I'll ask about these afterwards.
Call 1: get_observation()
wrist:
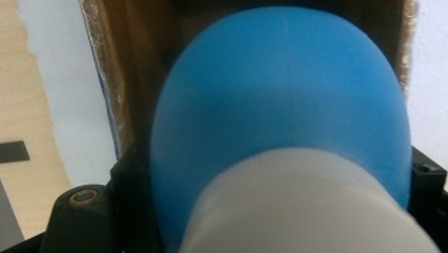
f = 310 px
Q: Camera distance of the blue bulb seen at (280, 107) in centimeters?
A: 7.7
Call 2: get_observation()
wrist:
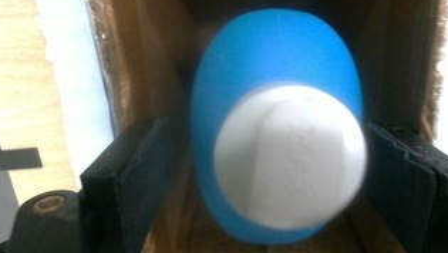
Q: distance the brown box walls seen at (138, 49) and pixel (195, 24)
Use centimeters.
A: 12.3
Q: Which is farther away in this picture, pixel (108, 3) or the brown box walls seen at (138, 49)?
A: brown box walls seen at (138, 49)
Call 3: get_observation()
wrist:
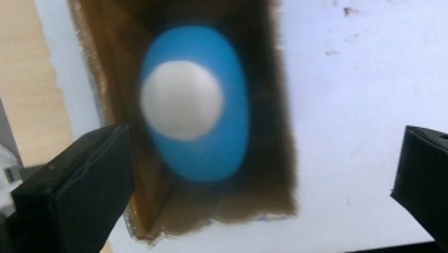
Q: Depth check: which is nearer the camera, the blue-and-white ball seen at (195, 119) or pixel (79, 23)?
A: blue-and-white ball seen at (195, 119)
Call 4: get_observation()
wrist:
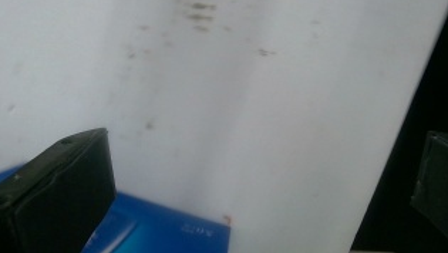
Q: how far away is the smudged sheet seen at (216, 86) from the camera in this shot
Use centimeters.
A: 32.6
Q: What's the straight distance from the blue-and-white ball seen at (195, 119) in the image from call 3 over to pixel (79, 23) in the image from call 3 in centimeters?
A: 8.1
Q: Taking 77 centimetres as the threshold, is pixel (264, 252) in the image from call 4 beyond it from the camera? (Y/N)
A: N
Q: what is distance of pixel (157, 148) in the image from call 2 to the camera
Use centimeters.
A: 8.5
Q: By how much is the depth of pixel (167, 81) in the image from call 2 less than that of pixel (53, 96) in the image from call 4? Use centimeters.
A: 19.4
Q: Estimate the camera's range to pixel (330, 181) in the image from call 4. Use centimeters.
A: 33.6
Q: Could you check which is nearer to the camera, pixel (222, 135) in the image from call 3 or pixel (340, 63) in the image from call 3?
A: pixel (222, 135) in the image from call 3
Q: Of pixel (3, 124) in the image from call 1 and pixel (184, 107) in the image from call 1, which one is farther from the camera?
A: pixel (3, 124) in the image from call 1
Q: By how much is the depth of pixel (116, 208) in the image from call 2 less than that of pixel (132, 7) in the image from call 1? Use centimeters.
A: 5.9
